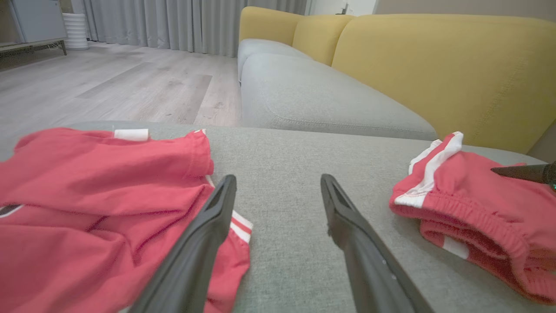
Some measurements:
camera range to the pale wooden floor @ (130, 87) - 149.5 centimetres
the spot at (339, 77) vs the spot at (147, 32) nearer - the spot at (339, 77)
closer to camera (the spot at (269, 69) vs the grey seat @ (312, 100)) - the grey seat @ (312, 100)
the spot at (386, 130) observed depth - 57.6 centimetres
